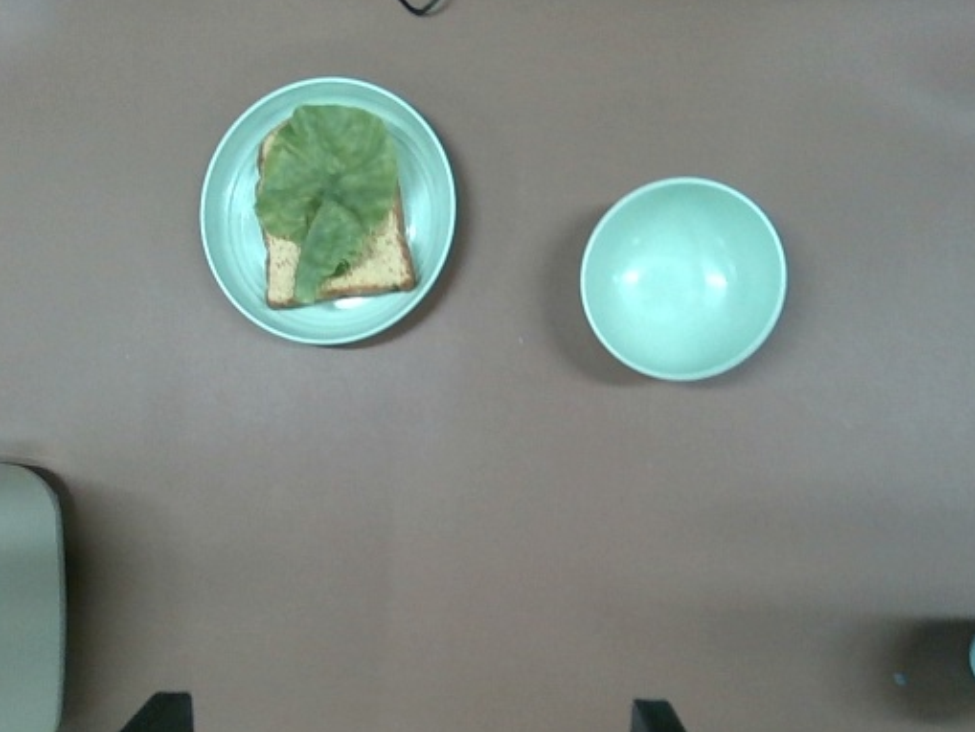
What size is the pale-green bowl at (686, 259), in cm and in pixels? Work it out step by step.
True span ≈ 13.5 cm
Opposite edges: (581, 279), (786, 279)
Apparent span = 786 - 581 = 205 px
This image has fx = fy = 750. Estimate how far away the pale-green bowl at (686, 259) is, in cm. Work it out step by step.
Depth = focal length · true span / apparent span = 750 · 13.5 / 205 = 49.4 cm
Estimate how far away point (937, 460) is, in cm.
53.4
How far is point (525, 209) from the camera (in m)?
0.562
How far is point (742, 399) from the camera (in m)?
0.549
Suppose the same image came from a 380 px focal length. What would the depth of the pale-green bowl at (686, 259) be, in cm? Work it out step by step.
Depth = focal length · true span / apparent span = 380 · 13.5 / 205 = 25.0 cm
